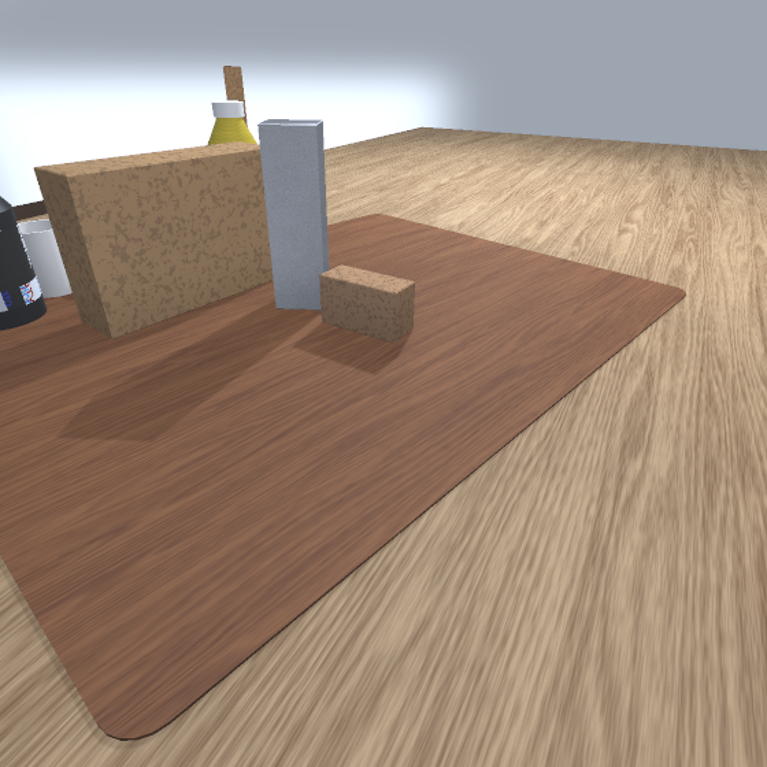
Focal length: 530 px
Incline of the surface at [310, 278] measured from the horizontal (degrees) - 90°
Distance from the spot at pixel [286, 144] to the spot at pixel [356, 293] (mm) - 119 mm
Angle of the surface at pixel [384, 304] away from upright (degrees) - 0°
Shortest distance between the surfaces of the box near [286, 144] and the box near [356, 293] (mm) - 12 mm
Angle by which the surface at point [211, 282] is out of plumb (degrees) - 0°
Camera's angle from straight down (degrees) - 58°
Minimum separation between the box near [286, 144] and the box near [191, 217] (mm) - 35 mm
